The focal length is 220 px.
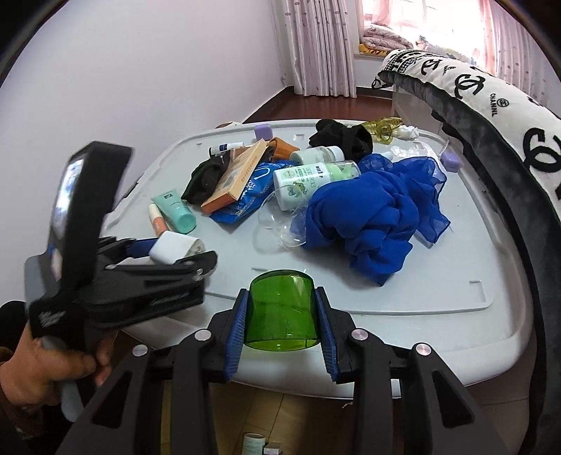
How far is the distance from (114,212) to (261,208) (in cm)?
30.2

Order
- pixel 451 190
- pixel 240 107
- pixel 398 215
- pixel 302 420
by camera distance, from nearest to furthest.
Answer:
pixel 398 215 → pixel 451 190 → pixel 302 420 → pixel 240 107

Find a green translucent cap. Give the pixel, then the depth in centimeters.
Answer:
[282,310], 10.6 centimeters

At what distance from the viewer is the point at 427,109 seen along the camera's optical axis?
56.2cm

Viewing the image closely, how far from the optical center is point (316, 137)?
0.312 metres

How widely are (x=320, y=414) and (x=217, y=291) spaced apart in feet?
1.290

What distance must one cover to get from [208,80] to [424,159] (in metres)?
1.069

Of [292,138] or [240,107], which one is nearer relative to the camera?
[292,138]

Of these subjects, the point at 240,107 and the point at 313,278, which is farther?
the point at 240,107

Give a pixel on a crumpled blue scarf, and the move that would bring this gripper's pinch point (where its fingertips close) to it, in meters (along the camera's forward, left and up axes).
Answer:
(379, 214), offset (0.023, -0.073, 0.059)

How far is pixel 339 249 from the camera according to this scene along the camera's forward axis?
21.2 cm

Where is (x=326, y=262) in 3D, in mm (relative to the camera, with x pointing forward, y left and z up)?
(206, -42, -19)

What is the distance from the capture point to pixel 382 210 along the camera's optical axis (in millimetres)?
154

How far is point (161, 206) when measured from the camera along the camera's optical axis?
27.7 cm

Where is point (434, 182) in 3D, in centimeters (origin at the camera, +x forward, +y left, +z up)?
(20.0, -17.8, 7.1)

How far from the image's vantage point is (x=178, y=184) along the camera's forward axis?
0.339 m

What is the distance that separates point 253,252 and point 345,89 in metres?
2.081

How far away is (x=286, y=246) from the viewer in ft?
0.737

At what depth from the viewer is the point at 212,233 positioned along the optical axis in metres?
0.252
